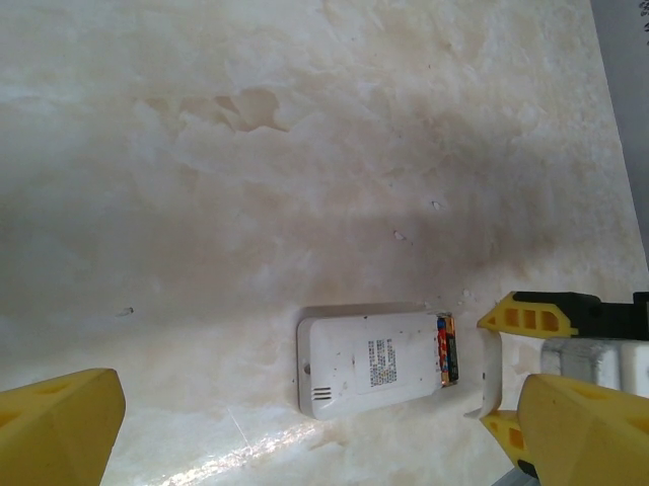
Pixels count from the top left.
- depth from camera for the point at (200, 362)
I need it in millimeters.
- Its depth is about 190mm.
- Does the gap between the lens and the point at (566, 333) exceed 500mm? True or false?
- False
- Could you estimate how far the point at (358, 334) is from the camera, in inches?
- Its depth is about 8.9in.
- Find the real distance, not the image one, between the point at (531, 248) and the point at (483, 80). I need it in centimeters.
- Somewhere around 16.7cm.
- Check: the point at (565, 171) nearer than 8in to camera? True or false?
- False
